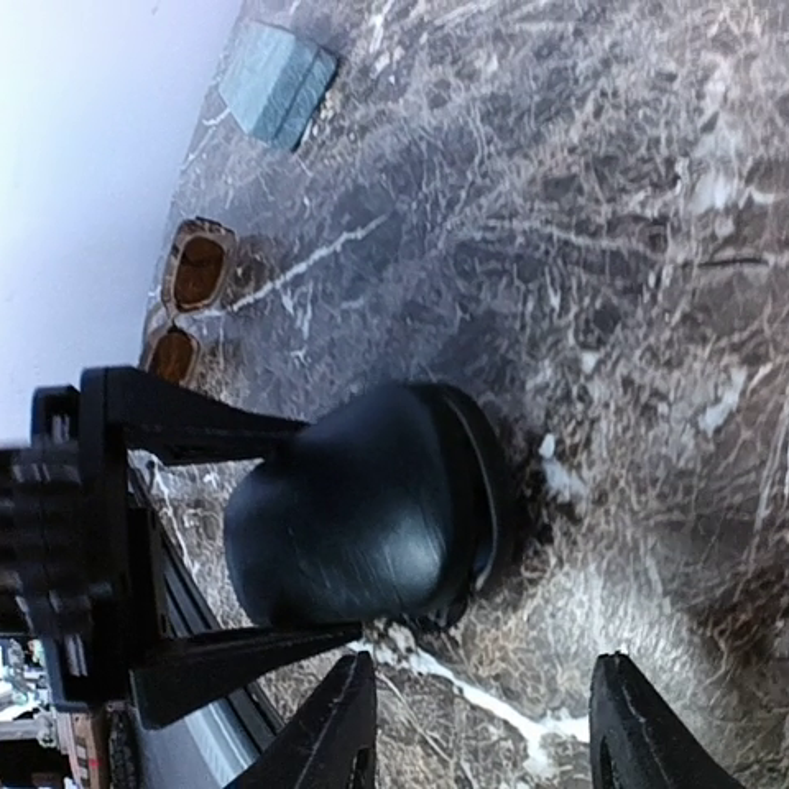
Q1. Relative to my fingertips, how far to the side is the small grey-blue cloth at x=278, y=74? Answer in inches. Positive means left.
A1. +4.5

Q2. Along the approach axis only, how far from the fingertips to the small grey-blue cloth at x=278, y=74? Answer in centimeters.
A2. 25.4

